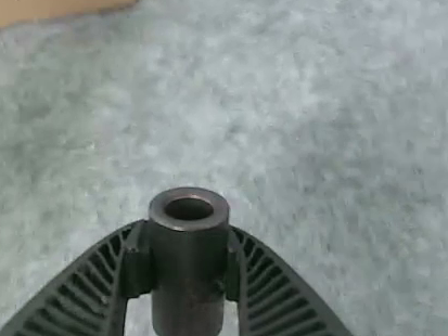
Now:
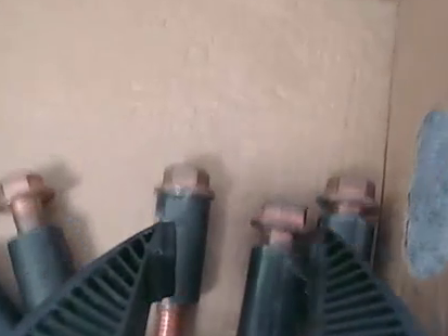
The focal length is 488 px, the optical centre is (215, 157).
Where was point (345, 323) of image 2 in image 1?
on the gripper
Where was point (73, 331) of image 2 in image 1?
on the gripper
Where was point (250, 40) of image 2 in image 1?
out of view
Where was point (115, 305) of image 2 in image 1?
on the gripper
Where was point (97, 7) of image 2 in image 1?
out of view
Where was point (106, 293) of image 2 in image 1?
on the gripper
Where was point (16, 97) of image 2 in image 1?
out of view
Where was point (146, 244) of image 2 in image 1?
on the gripper
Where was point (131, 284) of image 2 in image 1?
on the gripper
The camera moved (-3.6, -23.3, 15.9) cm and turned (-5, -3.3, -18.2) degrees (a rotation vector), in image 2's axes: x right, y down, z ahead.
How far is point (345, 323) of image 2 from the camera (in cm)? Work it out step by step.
Same point in image 1: it moves with the camera, so can't triangulate
Estimated depth ≈ 9.3 cm
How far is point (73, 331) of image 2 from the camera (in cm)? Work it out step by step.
Same point in image 1: it moves with the camera, so can't triangulate
Estimated depth ≈ 9.2 cm
